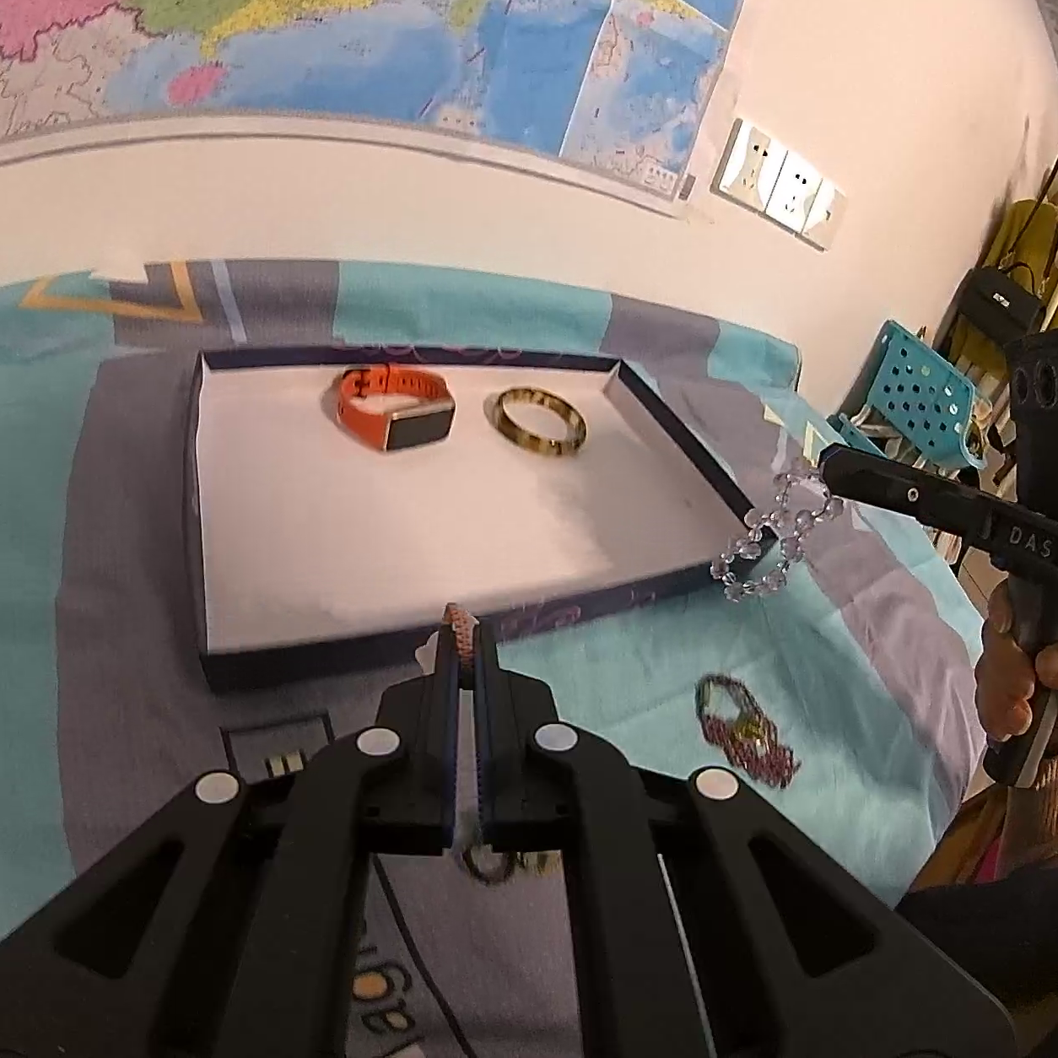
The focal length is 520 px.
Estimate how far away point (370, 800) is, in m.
0.069
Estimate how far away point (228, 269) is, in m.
0.309
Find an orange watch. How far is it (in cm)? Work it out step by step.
Location: (420, 423)
Endpoints: (337, 407), (455, 407)
Size in pixels = 455 - 337 = 118 px
Actual size ≈ 6.3 cm
Distance from the camera = focal length · actual size / size in pixels = 520 · 6.3 / 118 = 27.8 cm
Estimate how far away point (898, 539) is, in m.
0.372
